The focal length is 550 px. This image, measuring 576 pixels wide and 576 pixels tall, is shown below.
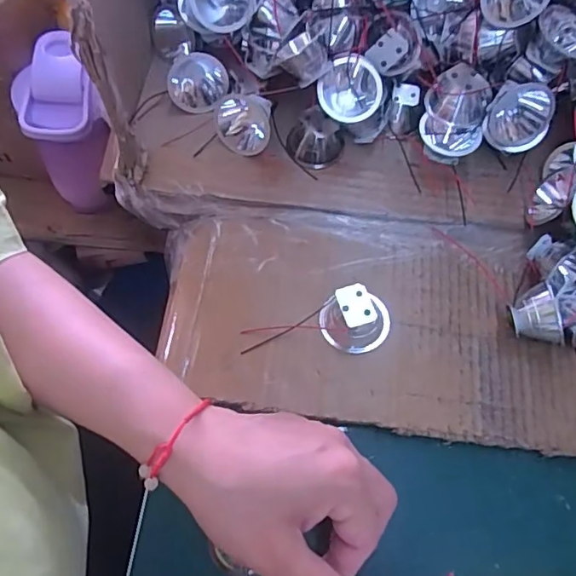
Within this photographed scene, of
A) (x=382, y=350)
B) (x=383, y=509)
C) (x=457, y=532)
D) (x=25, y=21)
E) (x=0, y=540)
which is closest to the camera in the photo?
(x=0, y=540)

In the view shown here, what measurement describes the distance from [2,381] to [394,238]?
25.8cm

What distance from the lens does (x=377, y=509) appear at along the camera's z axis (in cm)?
27.7

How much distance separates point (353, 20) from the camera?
378 mm

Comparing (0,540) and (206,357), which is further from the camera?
(206,357)

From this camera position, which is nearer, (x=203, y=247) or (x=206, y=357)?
(x=206, y=357)

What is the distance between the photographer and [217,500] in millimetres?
237

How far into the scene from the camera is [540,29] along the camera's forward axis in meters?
0.375

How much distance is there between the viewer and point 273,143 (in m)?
0.403

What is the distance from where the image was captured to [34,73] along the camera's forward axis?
471 mm

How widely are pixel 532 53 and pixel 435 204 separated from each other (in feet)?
0.391

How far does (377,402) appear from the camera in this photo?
33.6 centimetres

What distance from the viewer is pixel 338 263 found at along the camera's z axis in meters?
0.381

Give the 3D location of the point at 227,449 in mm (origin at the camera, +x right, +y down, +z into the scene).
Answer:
(-27, 72, 246)

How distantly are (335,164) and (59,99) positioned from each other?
0.251 metres

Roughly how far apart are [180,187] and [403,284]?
171 mm

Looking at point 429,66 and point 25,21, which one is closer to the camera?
point 429,66

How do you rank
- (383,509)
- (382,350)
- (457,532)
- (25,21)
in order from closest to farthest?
(383,509)
(457,532)
(382,350)
(25,21)

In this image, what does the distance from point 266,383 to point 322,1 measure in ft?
0.854

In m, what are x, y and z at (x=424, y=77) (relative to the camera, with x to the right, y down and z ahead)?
(0.103, -0.159, 0.415)

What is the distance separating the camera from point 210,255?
1.257 ft

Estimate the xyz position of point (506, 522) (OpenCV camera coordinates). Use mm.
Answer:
(126, 135, 317)

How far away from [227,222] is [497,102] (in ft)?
0.689
